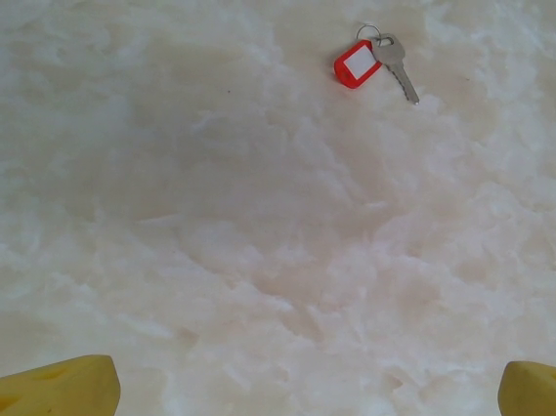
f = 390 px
Input: Using clock directions with 12 straight ahead, is the silver key at pixel (389, 54) nearer 3 o'clock or 9 o'clock for someone behind the camera facing the same way?
[A] 3 o'clock
[B] 9 o'clock
Output: [A]
Input: To push the silver key at pixel (389, 54) off the farther of the photo's left and right edges, which side of it do I poke, right or left?
[A] left
[B] right
Output: [B]
